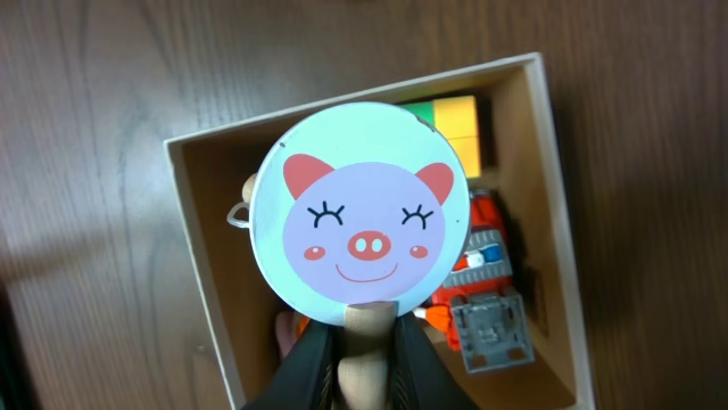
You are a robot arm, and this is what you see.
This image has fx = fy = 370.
Is the paddle located at 362,220 more than 20 cm from where the picture was taken? Yes or no?
=> no
Please report the distance between the lens and the box located at 188,229.
=> 19.1 cm
Camera distance of the spot at 573,27?
=> 25.8 cm
